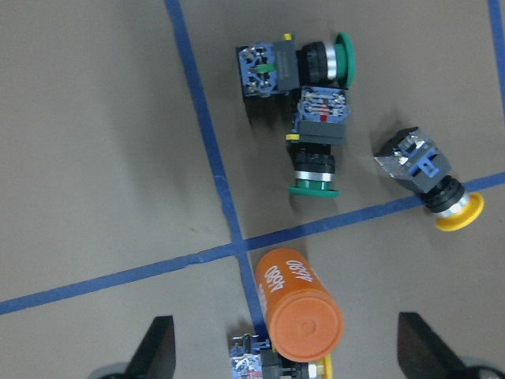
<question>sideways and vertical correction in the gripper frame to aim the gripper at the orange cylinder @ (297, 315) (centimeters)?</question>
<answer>1.3 centimeters right, 2.3 centimeters down</answer>
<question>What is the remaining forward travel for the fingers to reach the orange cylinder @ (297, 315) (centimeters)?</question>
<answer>5.6 centimeters</answer>
